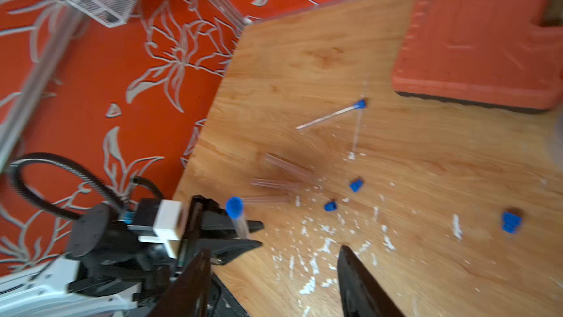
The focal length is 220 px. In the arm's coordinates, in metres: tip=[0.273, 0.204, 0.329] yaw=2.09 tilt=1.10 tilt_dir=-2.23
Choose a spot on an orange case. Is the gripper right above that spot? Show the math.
Orange case: at (478, 52)
Spot straight below the gripper: (409, 263)
Gap right in the image ≈ 0.158 m
Gap up in the image ≈ 0.239 m
Image right, in the arm's axes = (cos(yaw), sin(yaw)) = (cos(2.09), sin(2.09)) = (-0.496, 0.868)
Image up, in the arm's axes = (-sin(yaw), cos(yaw)) = (-0.868, -0.496)
Move = gap right × image right + gap up × image up = 0.158 × (-0.496, 0.868) + 0.239 × (-0.868, -0.496) = (-0.286, 0.019) m
New position = tip + move = (0.273, 0.204) + (-0.286, 0.019) = (-0.013, 0.223) m
Distance to move = √((-0.286)² + 0.019²) = 0.287 m
Lined up (within 0.02 m)? 0.287 ≥ 0.02, so no
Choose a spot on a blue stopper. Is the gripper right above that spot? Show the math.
Blue stopper: at (234, 204)
Spot straight below the gripper: (409, 263)
Gap right in the image ≈ -0.159 m
Gap up in the image ≈ 0.062 m
Image right, in the arm's axes = (cos(yaw), sin(yaw)) = (cos(2.09), sin(2.09)) = (-0.496, 0.868)
Image up, in the arm's axes = (-sin(yaw), cos(yaw)) = (-0.868, -0.496)
Move = gap right × image right + gap up × image up = -0.159 × (-0.496, 0.868) + 0.062 × (-0.868, -0.496) = (0.025, -0.169) m
New position = tip + move = (0.273, 0.204) + (0.025, -0.169) = (0.298, 0.035) m
Distance to move = √(0.025² + (-0.169)²) = 0.171 m
Lined up (within 0.02 m)? 0.171 ≥ 0.02, so no
